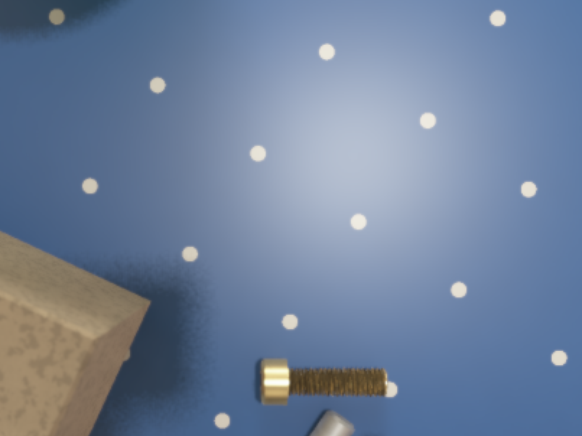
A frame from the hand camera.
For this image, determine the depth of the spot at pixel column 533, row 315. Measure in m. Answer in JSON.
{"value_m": 0.212}
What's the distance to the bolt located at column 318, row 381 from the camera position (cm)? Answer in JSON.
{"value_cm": 19.9}
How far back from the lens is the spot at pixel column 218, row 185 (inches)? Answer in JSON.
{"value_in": 8.2}
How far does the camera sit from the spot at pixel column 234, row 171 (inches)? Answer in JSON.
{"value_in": 8.2}
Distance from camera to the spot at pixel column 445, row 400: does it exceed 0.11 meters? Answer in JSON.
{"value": true}
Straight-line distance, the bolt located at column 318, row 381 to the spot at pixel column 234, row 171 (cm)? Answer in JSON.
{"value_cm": 6.2}
